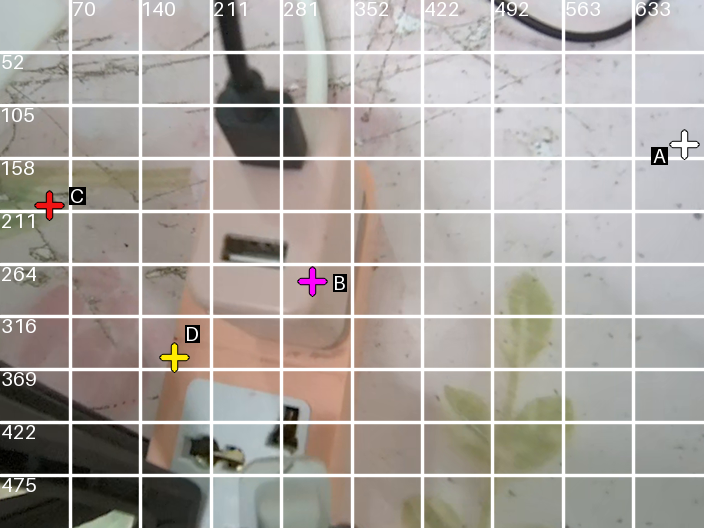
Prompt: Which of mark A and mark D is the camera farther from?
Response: mark A

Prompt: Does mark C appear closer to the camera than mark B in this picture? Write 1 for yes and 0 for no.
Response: 0

